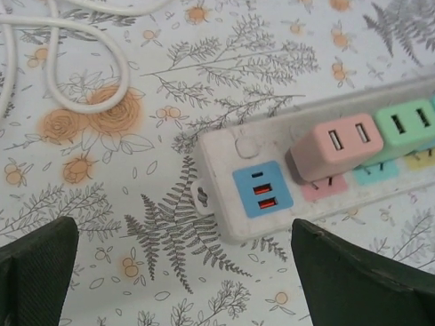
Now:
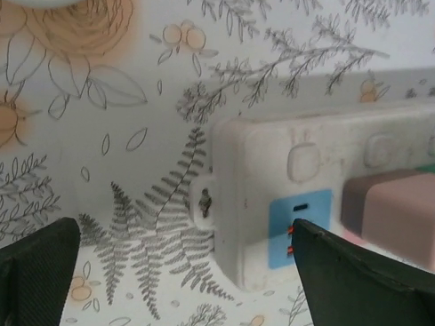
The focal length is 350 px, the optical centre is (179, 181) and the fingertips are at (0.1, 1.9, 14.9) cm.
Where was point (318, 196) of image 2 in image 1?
[268, 166]
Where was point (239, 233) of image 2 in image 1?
[218, 195]
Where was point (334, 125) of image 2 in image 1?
[259, 124]
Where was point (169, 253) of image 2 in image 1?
[188, 238]
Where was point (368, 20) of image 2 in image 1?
[279, 81]
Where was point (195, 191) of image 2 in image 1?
[193, 191]
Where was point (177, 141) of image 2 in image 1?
[176, 165]
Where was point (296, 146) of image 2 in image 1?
[238, 138]
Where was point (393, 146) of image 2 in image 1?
[308, 127]
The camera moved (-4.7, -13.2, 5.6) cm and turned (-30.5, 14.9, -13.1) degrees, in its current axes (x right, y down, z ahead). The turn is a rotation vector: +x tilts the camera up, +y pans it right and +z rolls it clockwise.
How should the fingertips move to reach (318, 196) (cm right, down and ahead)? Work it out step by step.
Same point in image 1: (268, 166)
Lens distortion: small
With the camera's turn undone = (268, 166) rotated by (30.5, -14.9, 13.1) degrees = (206, -26)
Disparity in y = -26 - 196 = -222 px
Pixels from centre = -26 - 181 = -207 px
Depth = (focal length * move down - pixels from centre * move ahead) / disparity = (350 * (-13.2) - (-207) * 5.6) / (-222) = (-4620 - (-1159.2)) / (-222) = -3460.8 / (-222) = 15.6 cm
Right of the camera = (x - centre x) * depth / focal length = (318 - 179) * 15.6 / 350 = 6.2 cm
Down from the camera = (y - centre y) * depth / focal length = (196 - 181) * 15.6 / 350 = 0.7 cm
From the fingertips = (right, down, depth) - fingertips = (6.2, 0.7, 15.6) - (0.1, 1.9, 14.9) = (6.1, -1.2, 0.7) cm
Would closing now pinch that exact spot? no
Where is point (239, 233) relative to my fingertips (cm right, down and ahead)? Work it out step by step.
Same point in image 1: (218, 195)
Lens distortion: small
With the camera's turn undone = (218, 195) rotated by (30.5, -14.9, 13.1) degrees = (143, -8)
Disparity in y = -8 - 233 = -241 px
Pixels from centre = -8 - 181 = -189 px
Depth = (focal length * move down - pixels from centre * move ahead) / disparity = (350 * (-13.2) - (-189) * 5.6) / (-241) = (-4620 - (-1058.4)) / (-241) = -3561.6 / (-241) = 14.8 cm
Right of the camera = (x - centre x) * depth / focal length = (239 - 179) * 14.8 / 350 = 2.5 cm
Down from the camera = (y - centre y) * depth / focal length = (233 - 181) * 14.8 / 350 = 2.2 cm
From the fingertips = (right, down, depth) - fingertips = (2.5, 2.2, 14.8) - (0.1, 1.9, 14.9) = (2.4, 0.3, -0.1) cm
Would closing now pinch that exact spot? maybe
